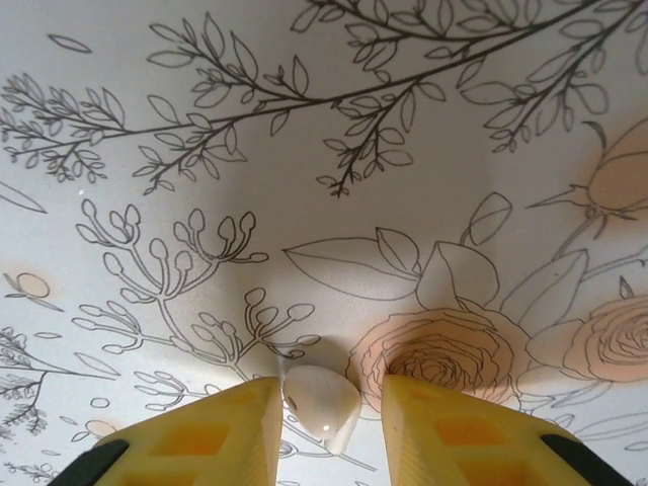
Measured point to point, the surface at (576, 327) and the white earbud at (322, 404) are five centimetres apart.
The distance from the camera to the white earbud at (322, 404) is nine centimetres.
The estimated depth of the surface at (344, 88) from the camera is six centimetres.
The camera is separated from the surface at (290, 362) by nine centimetres.
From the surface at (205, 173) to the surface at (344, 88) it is three centimetres.
